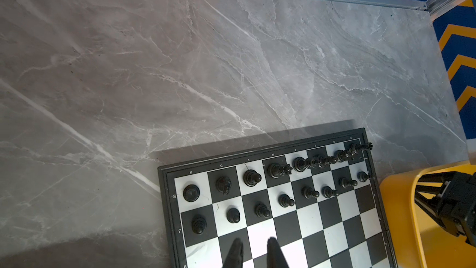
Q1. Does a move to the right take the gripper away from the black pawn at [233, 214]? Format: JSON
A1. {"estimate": true}

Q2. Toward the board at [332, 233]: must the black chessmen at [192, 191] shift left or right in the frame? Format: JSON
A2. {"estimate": "right"}

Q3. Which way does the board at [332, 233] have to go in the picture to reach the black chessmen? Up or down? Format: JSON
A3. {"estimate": "up"}

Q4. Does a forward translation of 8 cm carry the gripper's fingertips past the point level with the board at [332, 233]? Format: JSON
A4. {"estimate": false}

